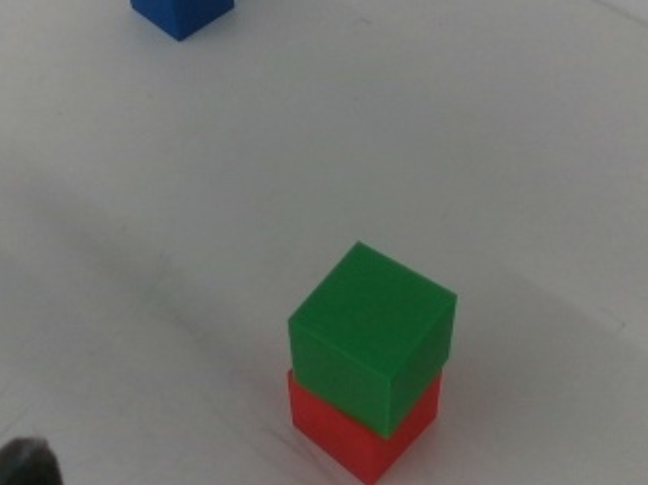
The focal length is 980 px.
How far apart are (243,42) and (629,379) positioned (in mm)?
324

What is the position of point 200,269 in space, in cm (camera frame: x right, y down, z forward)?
(-6.8, 1.5, 54.0)

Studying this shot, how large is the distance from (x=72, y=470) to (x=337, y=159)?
9.18 inches

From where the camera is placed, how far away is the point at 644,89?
0.608 meters

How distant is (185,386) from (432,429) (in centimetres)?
12.6

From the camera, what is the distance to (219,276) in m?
0.537

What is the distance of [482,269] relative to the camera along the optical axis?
21.04 inches

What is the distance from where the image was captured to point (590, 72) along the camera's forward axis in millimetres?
618

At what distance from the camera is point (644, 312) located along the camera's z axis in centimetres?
51.7

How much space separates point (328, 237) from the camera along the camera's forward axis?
0.550 meters

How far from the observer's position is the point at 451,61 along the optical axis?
2.056 ft

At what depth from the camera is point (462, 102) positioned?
60.6cm

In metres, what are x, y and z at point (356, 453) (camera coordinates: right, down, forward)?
(0.015, 0.096, 0.444)

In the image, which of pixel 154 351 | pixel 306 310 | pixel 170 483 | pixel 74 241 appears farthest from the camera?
pixel 74 241

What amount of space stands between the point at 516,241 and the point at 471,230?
0.026m

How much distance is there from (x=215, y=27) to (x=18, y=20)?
136 millimetres

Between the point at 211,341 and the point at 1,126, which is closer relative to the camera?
the point at 211,341

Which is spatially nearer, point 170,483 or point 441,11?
point 170,483

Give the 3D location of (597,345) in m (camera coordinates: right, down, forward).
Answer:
(0.140, 0.053, 0.507)

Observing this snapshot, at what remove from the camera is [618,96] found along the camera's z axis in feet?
1.989

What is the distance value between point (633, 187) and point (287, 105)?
212 mm

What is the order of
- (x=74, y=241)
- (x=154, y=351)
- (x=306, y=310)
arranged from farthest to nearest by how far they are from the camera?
1. (x=74, y=241)
2. (x=154, y=351)
3. (x=306, y=310)

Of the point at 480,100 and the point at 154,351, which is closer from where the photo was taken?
the point at 154,351
